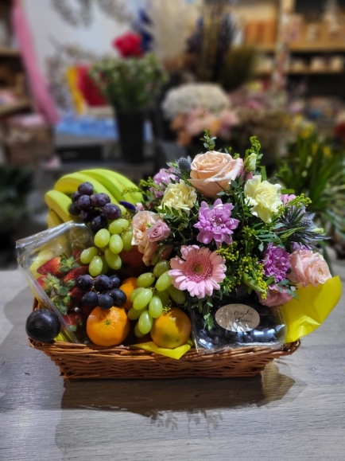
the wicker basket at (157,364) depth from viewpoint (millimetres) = 787
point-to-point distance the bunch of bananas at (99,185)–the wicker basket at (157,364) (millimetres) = 315
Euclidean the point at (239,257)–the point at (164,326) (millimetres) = 148
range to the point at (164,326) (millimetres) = 756
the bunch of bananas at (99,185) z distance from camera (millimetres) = 896
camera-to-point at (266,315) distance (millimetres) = 785
